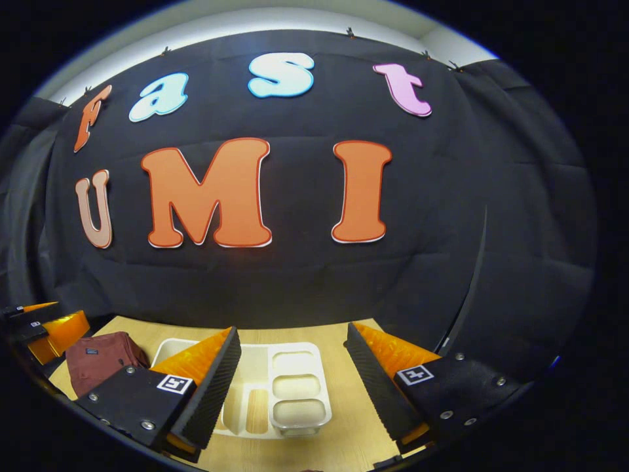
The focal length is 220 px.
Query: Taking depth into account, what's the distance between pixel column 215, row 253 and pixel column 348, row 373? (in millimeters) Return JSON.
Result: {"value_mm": 516}
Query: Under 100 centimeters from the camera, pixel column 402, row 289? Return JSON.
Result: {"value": true}
